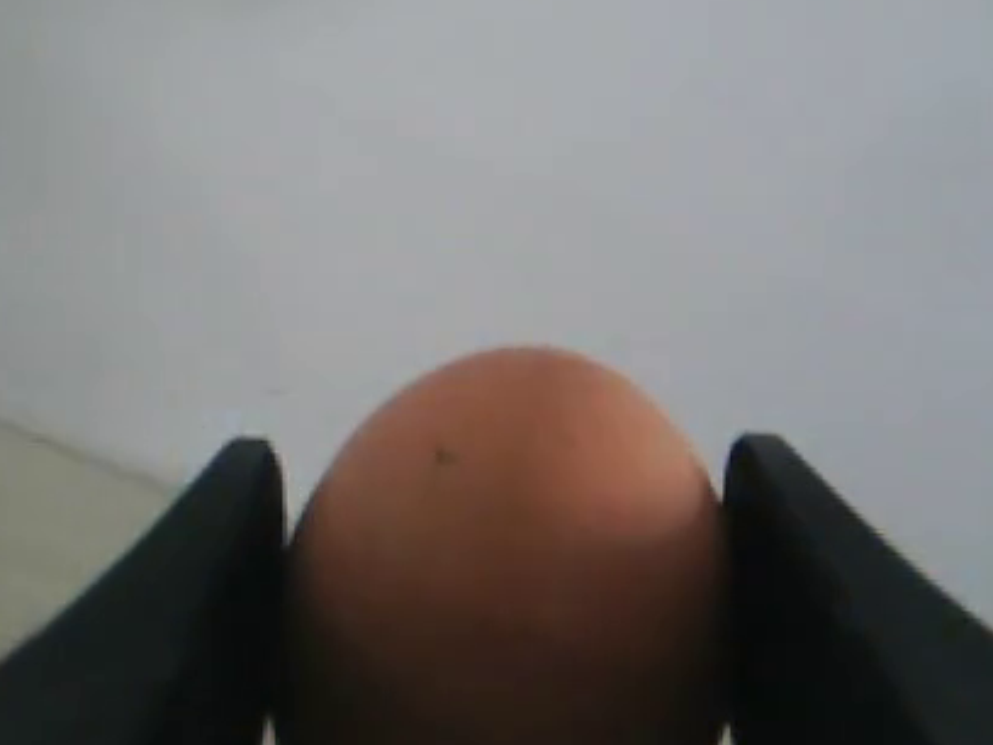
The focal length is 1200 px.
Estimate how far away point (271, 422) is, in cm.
46.2
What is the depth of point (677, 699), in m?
0.098
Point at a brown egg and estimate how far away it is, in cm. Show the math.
Pixel: (505, 568)
Opposite edges: (288, 592), (724, 592)
Size in the image = 724 − 288 = 436 px
Real size ≈ 3.7 cm
Depth = focal length × real size ÷ size in the image = 1200 × 3.7 ÷ 436 = 10.2 cm
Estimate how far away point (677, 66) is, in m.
0.365
